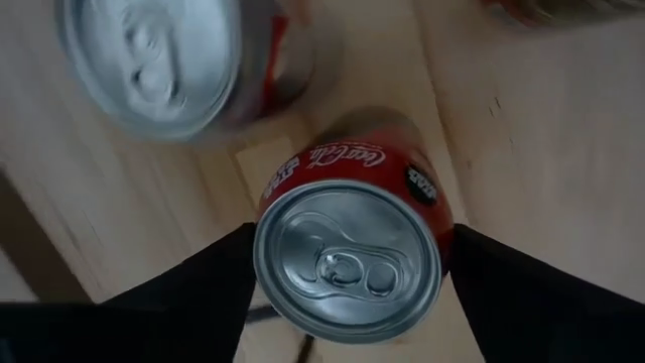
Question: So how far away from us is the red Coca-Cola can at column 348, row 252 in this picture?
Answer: 9.0 centimetres

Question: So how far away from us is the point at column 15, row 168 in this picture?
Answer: 26.7 centimetres

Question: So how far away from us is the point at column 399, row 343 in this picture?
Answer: 23.8 centimetres

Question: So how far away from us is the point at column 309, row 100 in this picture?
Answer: 19.9 centimetres

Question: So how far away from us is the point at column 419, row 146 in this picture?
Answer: 19.3 centimetres

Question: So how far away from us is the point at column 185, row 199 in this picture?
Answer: 24.0 centimetres

